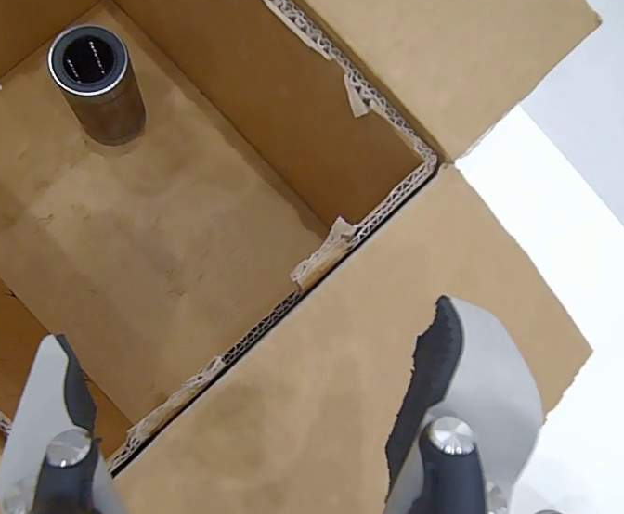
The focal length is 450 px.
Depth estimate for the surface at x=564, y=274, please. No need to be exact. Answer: Around 41 cm.
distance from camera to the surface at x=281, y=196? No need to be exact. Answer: Around 37 cm.
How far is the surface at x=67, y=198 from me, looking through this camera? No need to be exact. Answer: Around 33 cm.
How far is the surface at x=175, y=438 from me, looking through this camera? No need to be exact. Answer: Around 17 cm.
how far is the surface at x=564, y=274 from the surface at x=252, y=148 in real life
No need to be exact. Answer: Around 29 cm.
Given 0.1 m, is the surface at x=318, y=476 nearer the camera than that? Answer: No.
